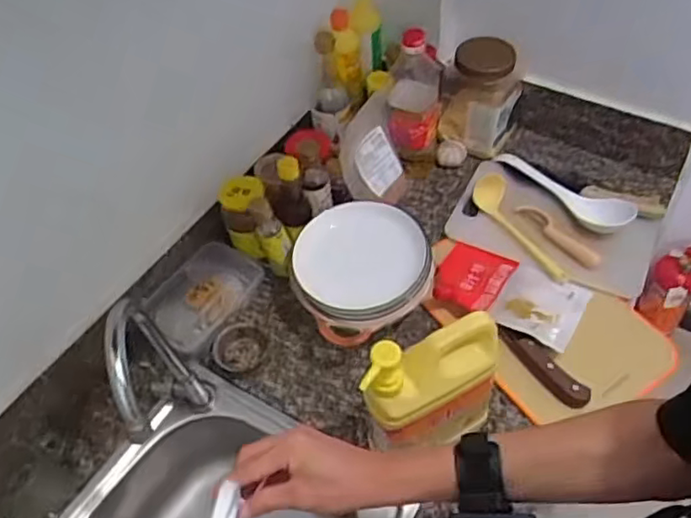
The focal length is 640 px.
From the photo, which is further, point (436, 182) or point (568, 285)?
point (436, 182)

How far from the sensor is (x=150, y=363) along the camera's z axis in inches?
31.86

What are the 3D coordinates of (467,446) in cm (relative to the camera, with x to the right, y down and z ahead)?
(9.9, 15.2, 51.9)

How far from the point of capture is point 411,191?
3.582 ft

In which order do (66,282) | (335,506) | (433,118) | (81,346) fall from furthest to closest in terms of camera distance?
1. (433,118)
2. (66,282)
3. (81,346)
4. (335,506)

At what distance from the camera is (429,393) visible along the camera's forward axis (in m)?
0.647

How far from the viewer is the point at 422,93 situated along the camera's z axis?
3.353ft

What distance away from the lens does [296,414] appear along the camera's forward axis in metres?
0.841

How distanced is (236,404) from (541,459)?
46.4 centimetres

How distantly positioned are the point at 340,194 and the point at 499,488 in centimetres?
56.7

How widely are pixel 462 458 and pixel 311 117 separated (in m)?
0.646

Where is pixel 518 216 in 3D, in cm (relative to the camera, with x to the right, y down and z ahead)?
(27.5, -6.8, 102.2)

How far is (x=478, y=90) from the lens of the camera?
1.075 metres

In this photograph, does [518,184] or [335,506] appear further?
[518,184]

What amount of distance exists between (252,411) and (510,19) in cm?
91.4

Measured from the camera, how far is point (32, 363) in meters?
0.899

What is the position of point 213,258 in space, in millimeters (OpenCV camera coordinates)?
(-193, -1, 939)

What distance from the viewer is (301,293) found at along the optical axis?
84.2 centimetres

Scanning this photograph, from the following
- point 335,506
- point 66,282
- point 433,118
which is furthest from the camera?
point 433,118

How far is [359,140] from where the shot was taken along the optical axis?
0.977m

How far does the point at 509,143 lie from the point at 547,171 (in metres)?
0.087

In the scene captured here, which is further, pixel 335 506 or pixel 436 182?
pixel 436 182

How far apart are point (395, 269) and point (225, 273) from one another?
0.267m
